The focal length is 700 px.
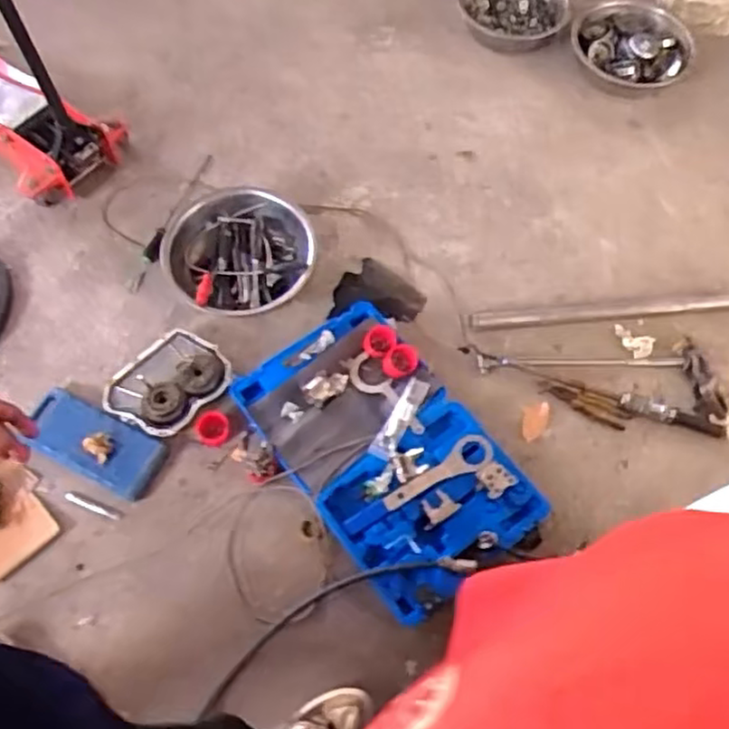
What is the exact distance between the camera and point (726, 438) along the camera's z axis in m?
1.618

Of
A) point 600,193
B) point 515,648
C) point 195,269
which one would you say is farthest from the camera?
point 600,193

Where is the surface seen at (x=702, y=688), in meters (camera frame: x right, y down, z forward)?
(0.280, 0.269, 0.582)

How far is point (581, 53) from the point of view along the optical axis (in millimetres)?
2099

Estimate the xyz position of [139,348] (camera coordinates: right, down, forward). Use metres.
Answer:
(-0.537, -0.038, 1.676)

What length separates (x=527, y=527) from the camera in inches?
58.14

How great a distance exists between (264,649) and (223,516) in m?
0.290

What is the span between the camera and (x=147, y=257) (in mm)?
1805

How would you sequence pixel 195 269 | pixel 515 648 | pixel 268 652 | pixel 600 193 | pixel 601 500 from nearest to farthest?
pixel 515 648
pixel 268 652
pixel 601 500
pixel 195 269
pixel 600 193

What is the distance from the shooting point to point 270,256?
5.900ft

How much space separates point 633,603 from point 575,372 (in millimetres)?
1047

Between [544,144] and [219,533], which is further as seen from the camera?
[544,144]

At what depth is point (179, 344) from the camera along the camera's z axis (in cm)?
164.7

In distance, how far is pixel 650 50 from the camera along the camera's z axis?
6.782 feet

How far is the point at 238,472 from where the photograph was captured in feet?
5.147

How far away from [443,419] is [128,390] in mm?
717

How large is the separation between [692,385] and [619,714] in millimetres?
1254

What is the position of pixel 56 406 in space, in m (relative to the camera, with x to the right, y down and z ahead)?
(-0.713, 0.097, 1.623)

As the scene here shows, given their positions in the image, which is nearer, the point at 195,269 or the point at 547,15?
the point at 195,269

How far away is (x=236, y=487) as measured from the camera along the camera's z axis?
155.5 cm

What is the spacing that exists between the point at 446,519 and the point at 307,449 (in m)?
0.333

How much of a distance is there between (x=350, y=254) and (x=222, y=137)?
1.772ft

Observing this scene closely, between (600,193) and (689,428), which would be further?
(600,193)
